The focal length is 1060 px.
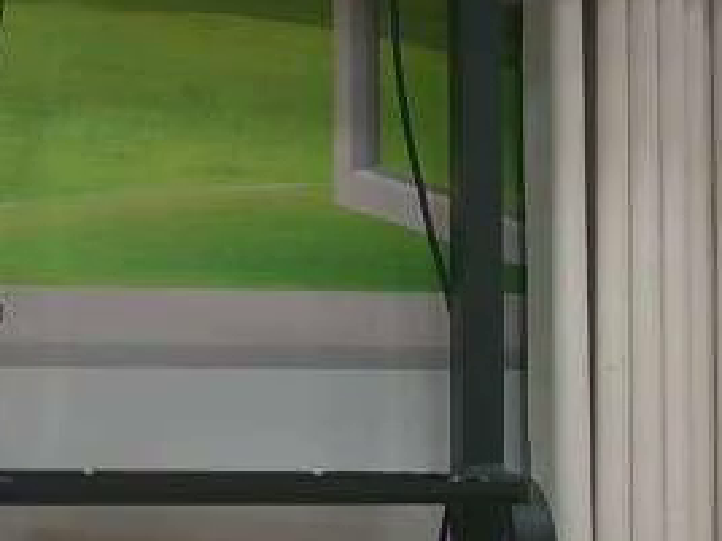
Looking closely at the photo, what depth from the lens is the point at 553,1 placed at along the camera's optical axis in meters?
1.151

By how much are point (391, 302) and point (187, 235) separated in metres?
0.236

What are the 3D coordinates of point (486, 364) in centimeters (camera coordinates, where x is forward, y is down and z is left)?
(105.2, 9.3, -11.7)

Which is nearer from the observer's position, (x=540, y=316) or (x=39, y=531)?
(x=39, y=531)

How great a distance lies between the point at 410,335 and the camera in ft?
3.890

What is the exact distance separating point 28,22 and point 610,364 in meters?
0.688

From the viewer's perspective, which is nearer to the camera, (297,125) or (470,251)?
(470,251)

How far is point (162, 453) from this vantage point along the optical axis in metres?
1.078

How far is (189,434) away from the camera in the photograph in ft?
3.608

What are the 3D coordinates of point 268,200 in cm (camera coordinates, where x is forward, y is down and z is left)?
(115.8, -7.4, 10.2)

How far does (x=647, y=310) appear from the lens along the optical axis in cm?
110.5

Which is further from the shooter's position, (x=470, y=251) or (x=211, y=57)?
(x=211, y=57)

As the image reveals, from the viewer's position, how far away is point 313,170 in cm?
117.8

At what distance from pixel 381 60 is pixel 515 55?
14.9cm

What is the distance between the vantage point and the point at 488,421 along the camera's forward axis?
1044mm

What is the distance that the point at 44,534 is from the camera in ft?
3.416

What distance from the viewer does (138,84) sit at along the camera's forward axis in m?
1.134

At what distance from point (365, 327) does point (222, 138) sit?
255 millimetres

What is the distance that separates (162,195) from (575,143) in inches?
16.40

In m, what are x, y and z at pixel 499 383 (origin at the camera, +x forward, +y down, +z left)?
(1.051, 0.111, -0.129)

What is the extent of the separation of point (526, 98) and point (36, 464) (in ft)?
2.123
